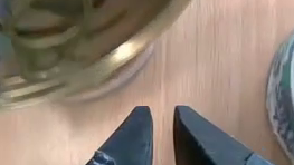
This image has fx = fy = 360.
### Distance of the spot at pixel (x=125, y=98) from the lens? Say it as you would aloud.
seventeen centimetres

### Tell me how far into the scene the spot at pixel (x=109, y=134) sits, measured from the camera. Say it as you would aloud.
sixteen centimetres

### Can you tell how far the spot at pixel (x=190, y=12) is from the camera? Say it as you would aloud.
eighteen centimetres

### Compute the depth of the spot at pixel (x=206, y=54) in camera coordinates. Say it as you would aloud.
seventeen centimetres

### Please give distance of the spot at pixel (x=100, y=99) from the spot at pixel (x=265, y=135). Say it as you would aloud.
eight centimetres

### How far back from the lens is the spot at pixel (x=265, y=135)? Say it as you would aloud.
sixteen centimetres

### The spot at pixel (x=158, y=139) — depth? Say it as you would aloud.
sixteen centimetres

